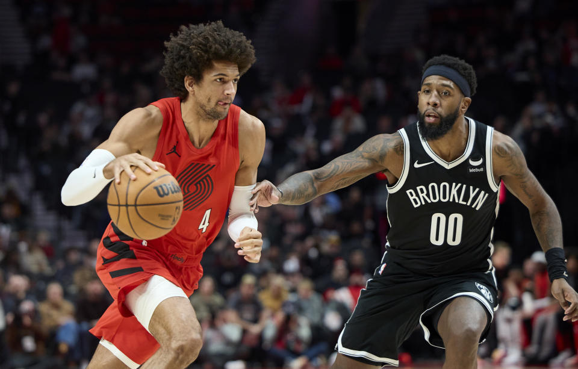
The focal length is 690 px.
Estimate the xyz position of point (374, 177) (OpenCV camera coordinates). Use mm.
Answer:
(1565, -133, 12602)

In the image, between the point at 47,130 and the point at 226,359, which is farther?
the point at 47,130

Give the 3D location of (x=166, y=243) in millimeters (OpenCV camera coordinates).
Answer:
(-779, 375, 4363)

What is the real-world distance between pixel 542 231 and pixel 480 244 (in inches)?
18.1

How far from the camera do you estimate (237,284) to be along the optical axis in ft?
37.2

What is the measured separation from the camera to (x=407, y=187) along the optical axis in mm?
4652

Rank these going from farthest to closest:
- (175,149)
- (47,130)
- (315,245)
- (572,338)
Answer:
(47,130) → (315,245) → (572,338) → (175,149)

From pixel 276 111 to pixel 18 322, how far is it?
7.23m

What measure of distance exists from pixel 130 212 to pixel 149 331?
2.67ft

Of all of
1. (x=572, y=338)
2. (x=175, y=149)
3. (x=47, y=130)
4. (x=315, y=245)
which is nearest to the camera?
(x=175, y=149)

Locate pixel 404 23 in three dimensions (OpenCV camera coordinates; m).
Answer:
(3.15, -4.39, 18.75)

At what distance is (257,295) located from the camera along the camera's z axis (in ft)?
35.6

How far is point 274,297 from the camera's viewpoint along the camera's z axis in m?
10.7

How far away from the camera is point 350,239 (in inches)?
471

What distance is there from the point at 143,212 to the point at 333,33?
15.7 m

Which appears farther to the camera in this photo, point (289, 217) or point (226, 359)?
point (289, 217)

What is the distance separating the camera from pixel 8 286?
10.3m

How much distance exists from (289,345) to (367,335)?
571 cm

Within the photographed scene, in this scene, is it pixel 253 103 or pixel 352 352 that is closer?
pixel 352 352

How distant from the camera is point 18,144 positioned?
46.9 ft

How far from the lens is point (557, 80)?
514 inches

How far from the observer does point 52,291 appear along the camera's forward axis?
1022 centimetres

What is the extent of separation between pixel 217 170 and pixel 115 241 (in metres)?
0.78
